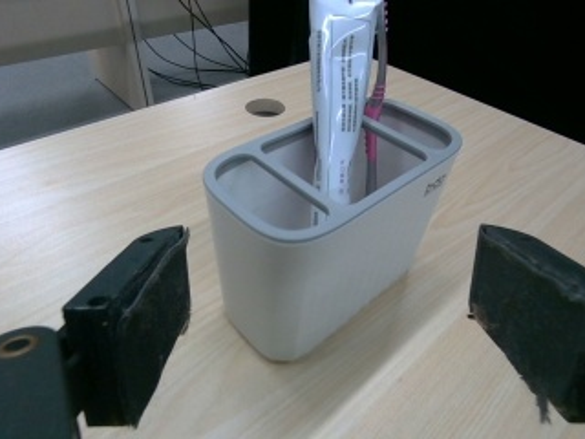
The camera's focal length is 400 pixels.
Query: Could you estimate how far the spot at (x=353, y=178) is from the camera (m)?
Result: 0.256
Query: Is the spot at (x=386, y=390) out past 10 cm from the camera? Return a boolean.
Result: true
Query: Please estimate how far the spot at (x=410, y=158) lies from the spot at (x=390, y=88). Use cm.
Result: 36.3
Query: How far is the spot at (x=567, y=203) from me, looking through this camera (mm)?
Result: 379
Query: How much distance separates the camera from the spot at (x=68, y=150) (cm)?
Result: 40.1
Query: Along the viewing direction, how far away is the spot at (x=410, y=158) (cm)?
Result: 23.0
